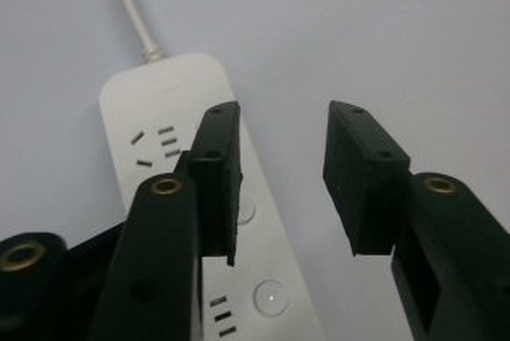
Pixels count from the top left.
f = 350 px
### Of the power strip and the round switch button near (270, 291), which lies nearer to the camera?
the round switch button

### Any idea how wide the round switch button near (270, 291) is?
approx. 1.4 cm

### Any idea how far the power strip near (158, 96) is from the round switch button near (270, 291)?
approx. 11.1 cm

